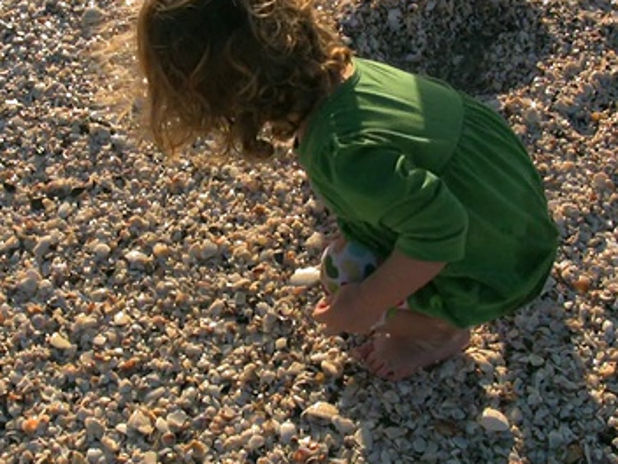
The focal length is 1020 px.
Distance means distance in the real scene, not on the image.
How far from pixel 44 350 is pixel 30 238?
387 millimetres

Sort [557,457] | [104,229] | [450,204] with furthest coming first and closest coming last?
[104,229] → [557,457] → [450,204]

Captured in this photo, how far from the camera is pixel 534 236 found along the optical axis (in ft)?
7.26

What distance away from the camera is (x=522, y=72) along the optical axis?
3.21 metres

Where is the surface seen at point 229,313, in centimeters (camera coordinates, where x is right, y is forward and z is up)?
(-21, 268, -21)

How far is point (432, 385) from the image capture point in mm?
2487

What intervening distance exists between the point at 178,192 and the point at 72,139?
394mm

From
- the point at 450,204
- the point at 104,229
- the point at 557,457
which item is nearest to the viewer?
the point at 450,204

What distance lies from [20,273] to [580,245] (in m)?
1.52

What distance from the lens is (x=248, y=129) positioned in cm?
209

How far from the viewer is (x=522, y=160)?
2.23m

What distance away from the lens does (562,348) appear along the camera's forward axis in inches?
101

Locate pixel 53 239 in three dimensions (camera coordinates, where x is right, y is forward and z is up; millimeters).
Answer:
(-714, 2824, -22)

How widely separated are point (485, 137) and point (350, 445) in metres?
0.79

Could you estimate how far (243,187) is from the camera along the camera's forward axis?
9.72ft

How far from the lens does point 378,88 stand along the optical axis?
207 centimetres

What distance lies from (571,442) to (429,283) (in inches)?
20.9

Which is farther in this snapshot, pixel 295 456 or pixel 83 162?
pixel 83 162

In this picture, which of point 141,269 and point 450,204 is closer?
point 450,204

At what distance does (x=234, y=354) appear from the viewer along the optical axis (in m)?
2.59

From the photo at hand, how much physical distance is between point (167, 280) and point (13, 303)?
0.42 metres

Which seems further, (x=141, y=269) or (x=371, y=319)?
(x=141, y=269)

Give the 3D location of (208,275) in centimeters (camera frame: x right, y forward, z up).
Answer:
(-27, 276, -12)
